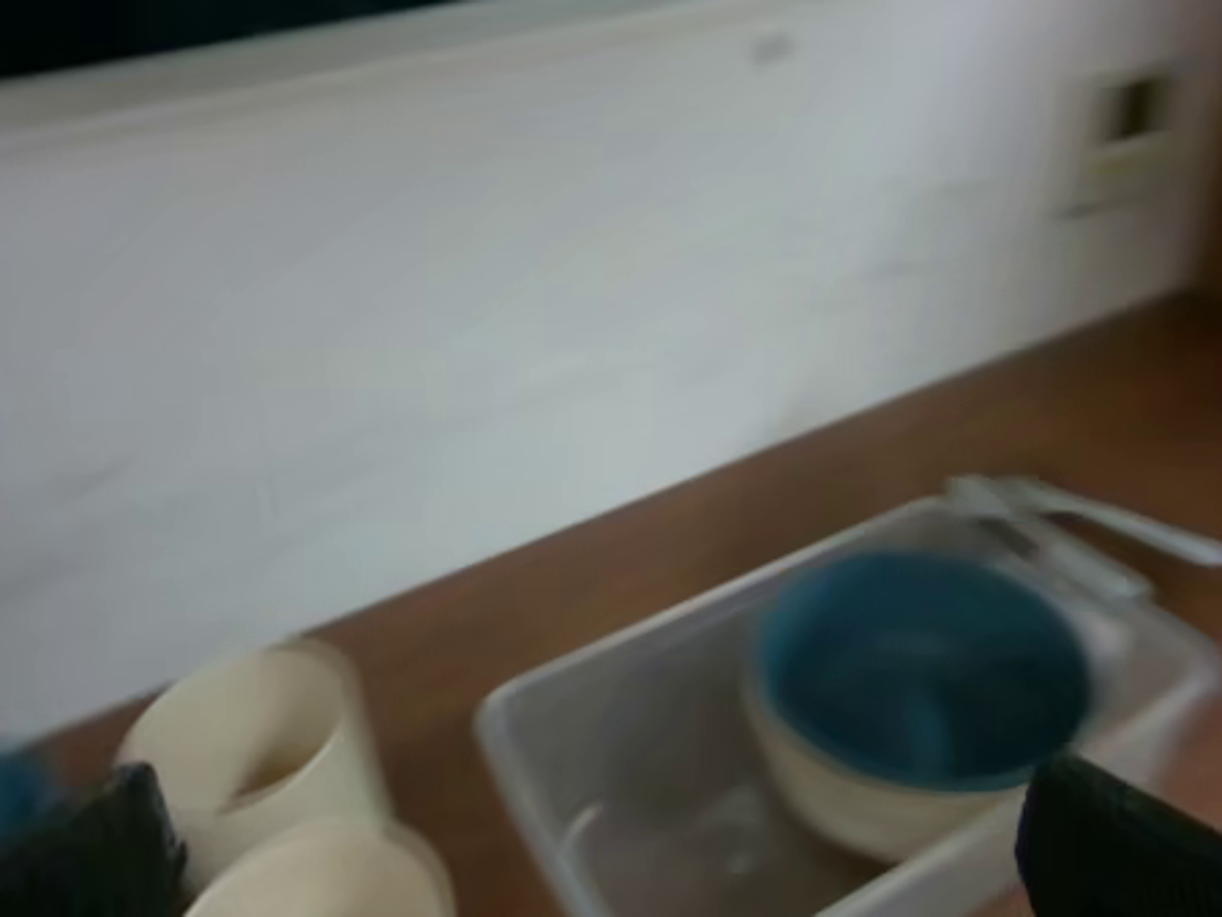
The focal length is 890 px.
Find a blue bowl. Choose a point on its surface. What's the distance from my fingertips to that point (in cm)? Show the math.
Where the fingertips would meet: at (596, 807), depth ~ 9.5 cm
Blue bowl: at (920, 659), depth ~ 51.8 cm
Forward = object depth - fingertip depth = 51.8 - 9.5 = 42.3 cm
Right of the fingertips ~ 18.6 cm
Down from the fingertips ~ 6.3 cm
Straight-line distance = sqrt(forward**2 + right**2 + down**2) = sqrt(42.3**2 + 18.6**2 + 6.3**2) = 46.6 cm
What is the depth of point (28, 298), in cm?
49.8
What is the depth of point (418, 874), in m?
0.302
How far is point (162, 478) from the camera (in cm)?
57.7
